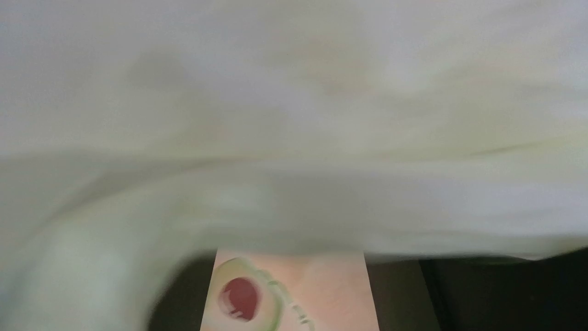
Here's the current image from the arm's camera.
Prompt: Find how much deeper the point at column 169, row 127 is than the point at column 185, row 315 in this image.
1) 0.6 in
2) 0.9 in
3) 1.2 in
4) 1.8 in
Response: 4)

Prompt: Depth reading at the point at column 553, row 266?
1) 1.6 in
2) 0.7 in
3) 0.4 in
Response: 1)

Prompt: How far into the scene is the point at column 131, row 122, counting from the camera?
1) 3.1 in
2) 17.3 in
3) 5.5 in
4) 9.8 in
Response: 3)

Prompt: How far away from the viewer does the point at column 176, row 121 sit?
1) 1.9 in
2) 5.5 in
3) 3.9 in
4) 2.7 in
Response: 2)

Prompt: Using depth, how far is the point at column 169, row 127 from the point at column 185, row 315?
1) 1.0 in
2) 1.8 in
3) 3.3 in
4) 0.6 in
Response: 3)

